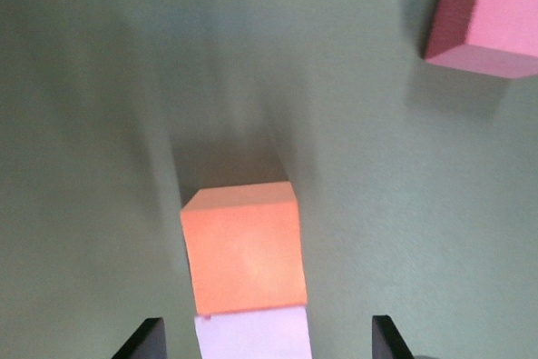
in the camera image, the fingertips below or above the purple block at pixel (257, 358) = above
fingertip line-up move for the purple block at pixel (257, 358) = left: 0.009 m, down: 0.038 m
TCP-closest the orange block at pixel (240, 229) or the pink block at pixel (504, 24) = the orange block
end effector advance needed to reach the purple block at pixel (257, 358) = 0.030 m
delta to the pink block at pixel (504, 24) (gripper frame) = right: 0.111 m, up: 0.137 m, forward: 0.015 m
